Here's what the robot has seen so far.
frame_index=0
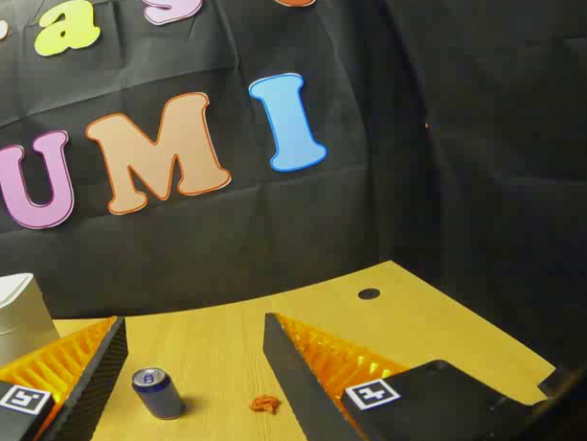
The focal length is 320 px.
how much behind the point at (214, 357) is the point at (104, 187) The gap is 15.4cm.
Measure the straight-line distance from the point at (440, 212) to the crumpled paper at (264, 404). I'd say 80.2cm.
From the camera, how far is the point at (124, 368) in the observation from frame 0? That's 50.0cm.
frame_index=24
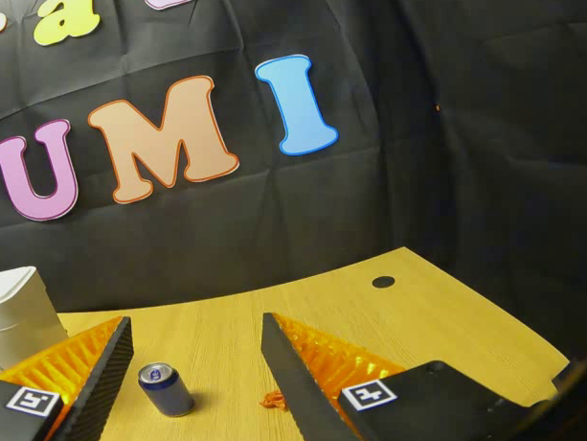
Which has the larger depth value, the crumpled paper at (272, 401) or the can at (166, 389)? It's the crumpled paper.
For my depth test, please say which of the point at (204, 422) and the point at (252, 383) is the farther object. The point at (252, 383) lies farther out.
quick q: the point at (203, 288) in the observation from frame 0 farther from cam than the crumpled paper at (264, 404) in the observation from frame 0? Yes
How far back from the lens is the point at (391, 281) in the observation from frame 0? It's 75.3cm away.
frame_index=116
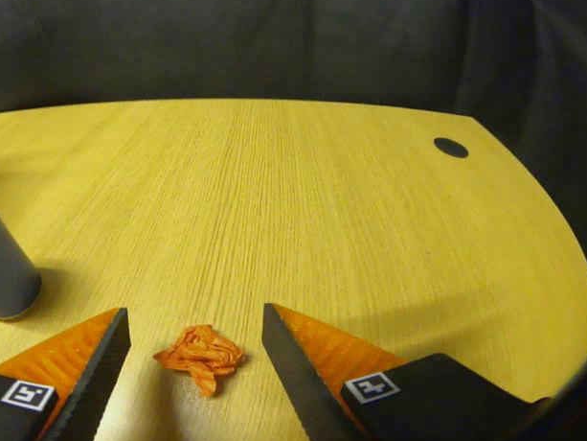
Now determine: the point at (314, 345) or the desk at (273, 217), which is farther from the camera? The desk at (273, 217), it's more distant.
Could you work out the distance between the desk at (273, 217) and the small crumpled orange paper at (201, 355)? Somewhere around 14.1cm.
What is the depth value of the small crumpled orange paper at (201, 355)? Depth: 15.5cm.
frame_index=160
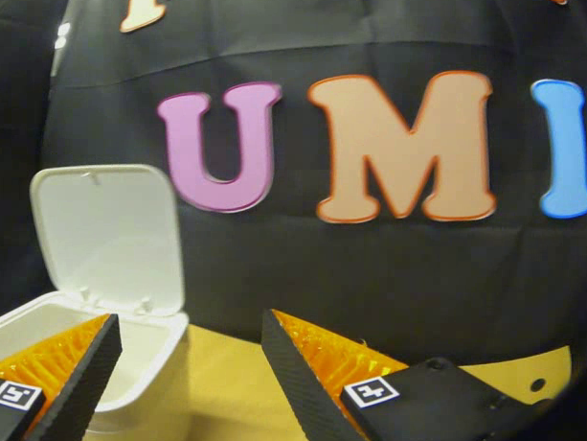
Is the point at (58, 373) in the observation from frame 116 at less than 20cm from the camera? Yes
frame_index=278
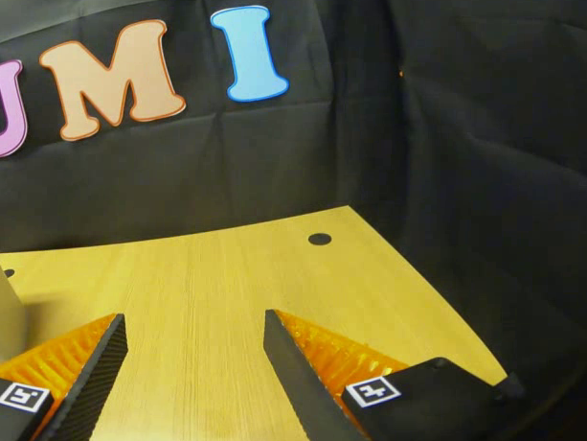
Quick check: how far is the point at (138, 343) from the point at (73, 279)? It's about 30.0cm.
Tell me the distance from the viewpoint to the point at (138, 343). Estimated at 41.9cm.
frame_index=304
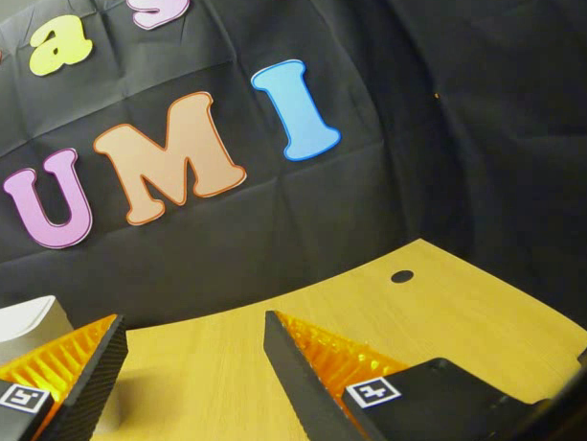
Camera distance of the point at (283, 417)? About 38.3cm.
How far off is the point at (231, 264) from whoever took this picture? It's about 80.1cm away.
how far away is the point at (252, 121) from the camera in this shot About 74.6cm.
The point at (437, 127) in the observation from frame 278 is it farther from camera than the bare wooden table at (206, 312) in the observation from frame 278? Yes
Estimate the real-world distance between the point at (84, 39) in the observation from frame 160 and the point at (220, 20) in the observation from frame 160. My estimate is 41.7cm.
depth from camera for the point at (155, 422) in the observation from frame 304 Depth: 39.0cm.
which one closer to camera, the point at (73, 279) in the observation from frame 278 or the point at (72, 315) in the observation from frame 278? The point at (72, 315) in the observation from frame 278 is the nearer one.
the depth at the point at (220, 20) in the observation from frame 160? The camera is 58.0cm from the point at (220, 20) in the observation from frame 160.
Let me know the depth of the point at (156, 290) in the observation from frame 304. Depth: 78.0cm.
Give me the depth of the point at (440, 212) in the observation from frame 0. Around 93.9cm.
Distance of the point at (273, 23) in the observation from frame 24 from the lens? I'd say 68.2cm.
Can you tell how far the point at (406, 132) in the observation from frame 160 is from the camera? That's 51.7cm.
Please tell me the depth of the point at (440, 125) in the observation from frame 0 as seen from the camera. 83.9cm, roughly.
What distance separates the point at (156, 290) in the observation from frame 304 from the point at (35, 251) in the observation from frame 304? Roughly 40.7cm.
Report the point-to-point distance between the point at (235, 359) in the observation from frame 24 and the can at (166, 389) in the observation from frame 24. I'd say 19.2cm.
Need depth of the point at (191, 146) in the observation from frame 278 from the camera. Close to 72.3cm.
